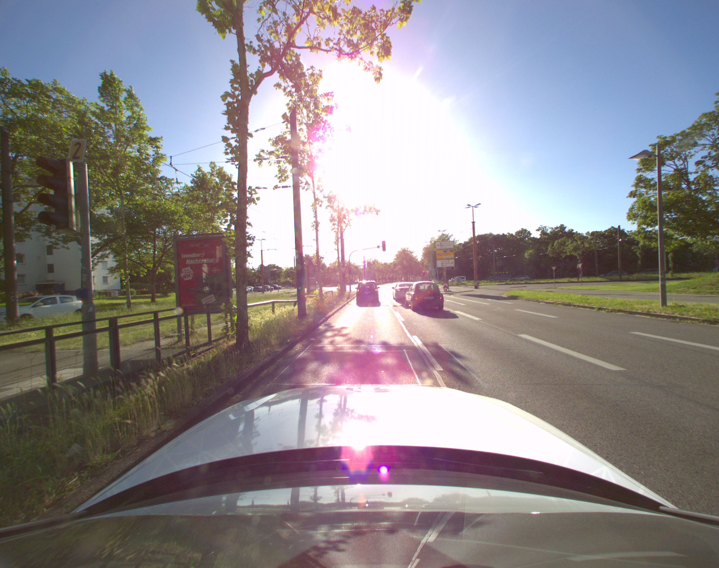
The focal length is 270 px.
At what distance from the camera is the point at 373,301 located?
2112 centimetres

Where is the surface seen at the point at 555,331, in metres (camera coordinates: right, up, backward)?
(5.44, -1.39, -7.66)

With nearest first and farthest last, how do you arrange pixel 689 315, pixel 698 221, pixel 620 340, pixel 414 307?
pixel 620 340 < pixel 689 315 < pixel 414 307 < pixel 698 221

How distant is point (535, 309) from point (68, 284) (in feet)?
193

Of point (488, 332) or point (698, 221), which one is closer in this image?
point (488, 332)

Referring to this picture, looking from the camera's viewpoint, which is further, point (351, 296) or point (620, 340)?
point (351, 296)

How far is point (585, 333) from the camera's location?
730 centimetres

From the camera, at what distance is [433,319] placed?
10.8m

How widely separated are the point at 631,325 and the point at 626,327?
410 millimetres

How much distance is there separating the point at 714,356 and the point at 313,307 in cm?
1124

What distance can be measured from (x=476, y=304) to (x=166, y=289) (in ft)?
171

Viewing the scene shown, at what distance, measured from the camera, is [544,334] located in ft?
24.2

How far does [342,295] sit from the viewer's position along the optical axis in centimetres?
2405

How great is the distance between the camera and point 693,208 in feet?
53.4

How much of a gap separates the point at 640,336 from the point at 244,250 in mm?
9702

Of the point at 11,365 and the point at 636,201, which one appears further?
the point at 636,201

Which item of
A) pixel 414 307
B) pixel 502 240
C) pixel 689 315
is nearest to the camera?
pixel 689 315

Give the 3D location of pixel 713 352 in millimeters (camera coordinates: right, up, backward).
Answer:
(6780, -1348, -5228)

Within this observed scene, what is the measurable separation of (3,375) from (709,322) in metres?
17.3

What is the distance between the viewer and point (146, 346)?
275 inches

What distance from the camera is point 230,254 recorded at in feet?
18.7

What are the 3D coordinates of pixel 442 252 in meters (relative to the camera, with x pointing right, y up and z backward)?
(9.91, 3.77, -34.01)

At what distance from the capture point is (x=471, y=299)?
20.2 m
